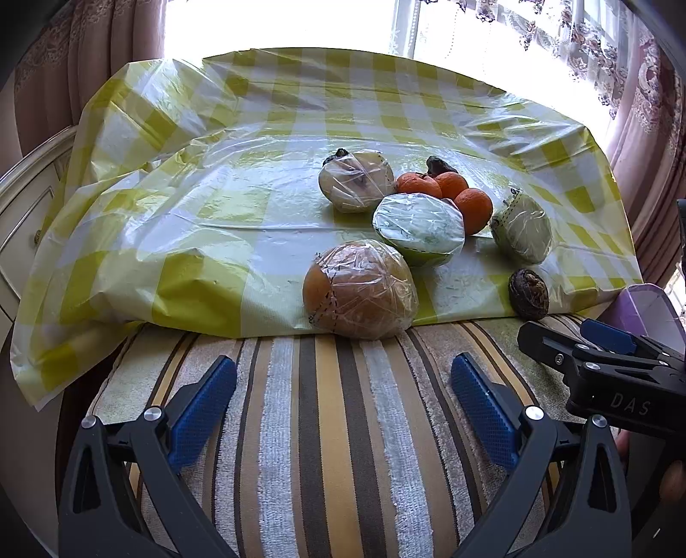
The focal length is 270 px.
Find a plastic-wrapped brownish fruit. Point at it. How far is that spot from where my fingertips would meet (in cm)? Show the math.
Where the fingertips would meet: at (344, 354), depth ≈ 13.1 cm
Plastic-wrapped brownish fruit: at (358, 289), depth ≈ 12.5 cm
Forward = object depth − fingertip depth = 12.5 − 13.1 = -0.6 cm
Right of the fingertips ≈ 0.7 cm
Down from the fingertips ≈ -3.3 cm
Distance = √(forward² + right² + down²) = √((-0.6)² + 0.7² + (-3.3)²) = 3.4 cm
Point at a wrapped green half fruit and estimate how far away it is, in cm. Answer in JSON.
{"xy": [420, 229], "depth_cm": 15.7}
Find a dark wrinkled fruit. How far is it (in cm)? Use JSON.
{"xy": [528, 293], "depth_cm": 15.4}
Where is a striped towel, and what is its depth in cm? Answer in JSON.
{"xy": [325, 429], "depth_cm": 9.2}
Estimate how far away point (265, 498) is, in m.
0.067
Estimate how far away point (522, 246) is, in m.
0.175
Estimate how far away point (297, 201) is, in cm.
22.1
